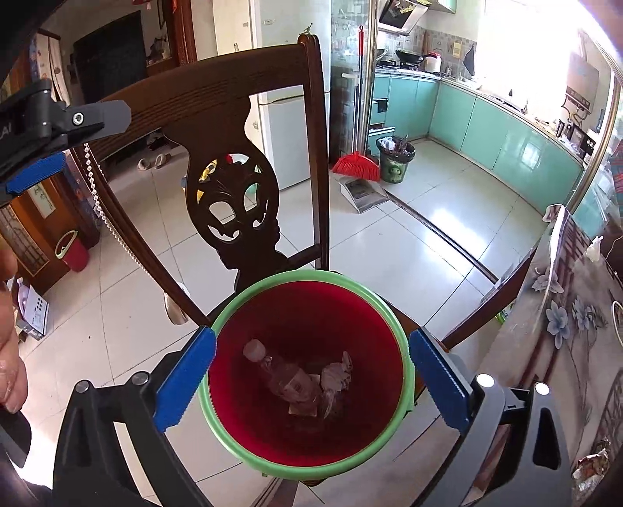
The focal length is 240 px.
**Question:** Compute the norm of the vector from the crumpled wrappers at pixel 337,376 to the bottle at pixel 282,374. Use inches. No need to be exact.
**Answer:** About 5 in

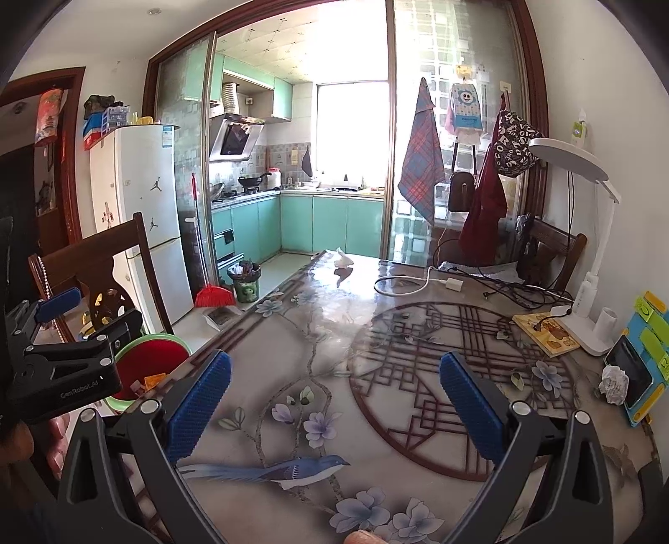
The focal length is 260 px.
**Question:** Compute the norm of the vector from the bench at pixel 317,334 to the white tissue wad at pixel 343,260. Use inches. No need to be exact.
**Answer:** About 13 in

